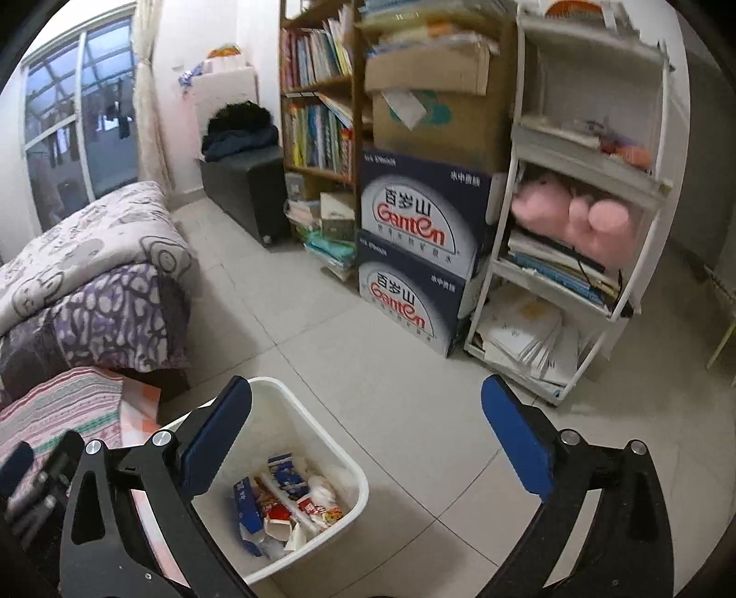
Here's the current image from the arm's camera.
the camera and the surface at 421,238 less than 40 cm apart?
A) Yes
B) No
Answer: B
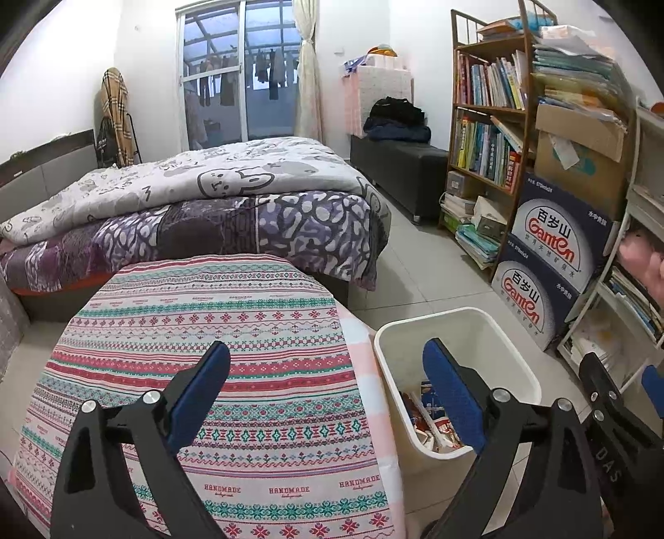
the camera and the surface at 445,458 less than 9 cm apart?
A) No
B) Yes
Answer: A
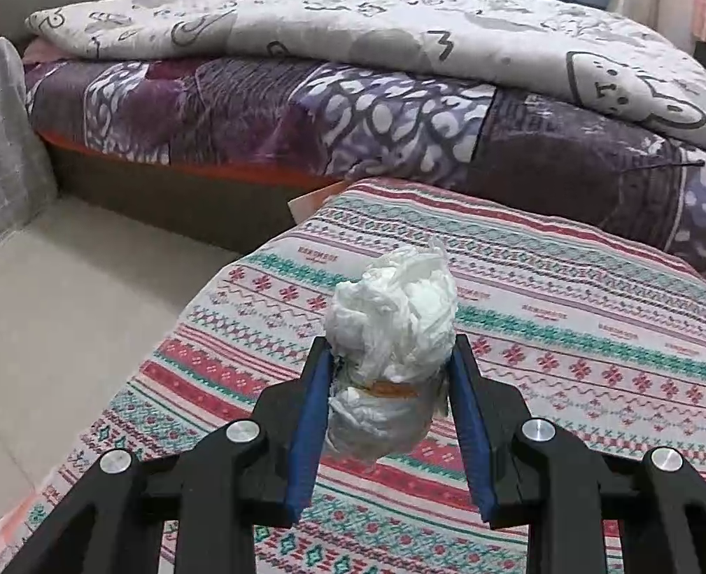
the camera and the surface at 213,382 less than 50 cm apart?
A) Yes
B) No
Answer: A
